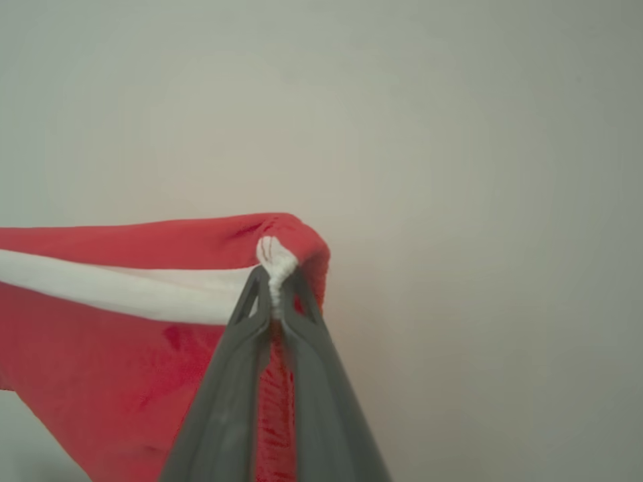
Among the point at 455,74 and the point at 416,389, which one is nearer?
the point at 455,74

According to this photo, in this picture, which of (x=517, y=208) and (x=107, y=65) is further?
(x=107, y=65)

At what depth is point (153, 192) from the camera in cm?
30.7

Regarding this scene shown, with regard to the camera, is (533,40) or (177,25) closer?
(533,40)

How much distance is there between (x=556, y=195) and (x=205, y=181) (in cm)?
26.0

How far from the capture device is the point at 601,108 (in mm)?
204

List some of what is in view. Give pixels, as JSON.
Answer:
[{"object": "cloth", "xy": [94, 335]}]

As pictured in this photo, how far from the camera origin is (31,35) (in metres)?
0.33

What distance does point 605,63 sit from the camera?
199 mm

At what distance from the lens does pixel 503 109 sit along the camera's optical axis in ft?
0.71

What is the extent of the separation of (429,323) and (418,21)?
20.8 centimetres

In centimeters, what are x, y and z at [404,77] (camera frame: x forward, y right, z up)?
(22.8, 5.4, 10.7)

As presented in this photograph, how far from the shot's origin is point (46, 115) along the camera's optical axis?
0.35 meters

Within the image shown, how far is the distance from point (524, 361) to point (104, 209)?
41.2cm

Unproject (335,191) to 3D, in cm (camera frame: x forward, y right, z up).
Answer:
(25.8, 1.1, 3.8)

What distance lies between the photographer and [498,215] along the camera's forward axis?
231 mm

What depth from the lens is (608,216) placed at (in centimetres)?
21.5

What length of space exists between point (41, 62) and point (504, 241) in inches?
19.10
